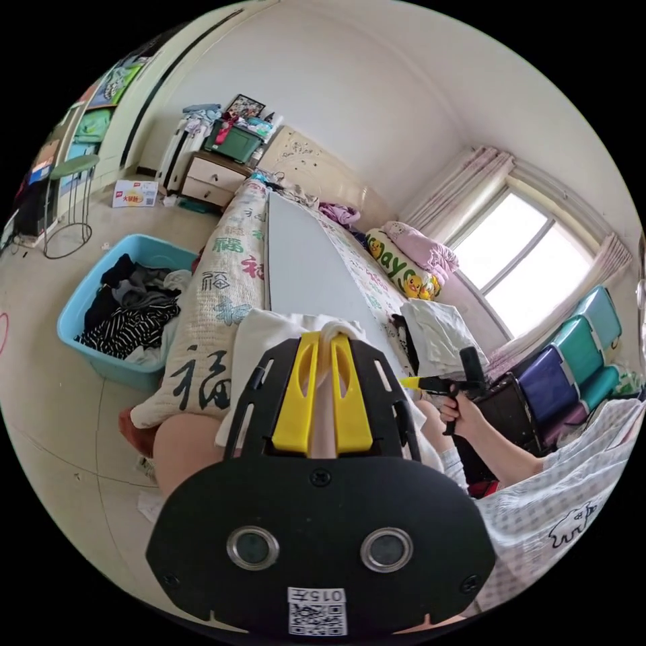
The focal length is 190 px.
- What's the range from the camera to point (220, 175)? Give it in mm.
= 1134
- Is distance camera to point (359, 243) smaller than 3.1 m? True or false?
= True
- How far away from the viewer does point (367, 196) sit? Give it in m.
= 2.105
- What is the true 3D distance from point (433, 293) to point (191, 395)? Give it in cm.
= 196.0
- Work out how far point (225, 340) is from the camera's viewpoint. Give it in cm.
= 30.0
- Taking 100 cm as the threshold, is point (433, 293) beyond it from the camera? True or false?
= True
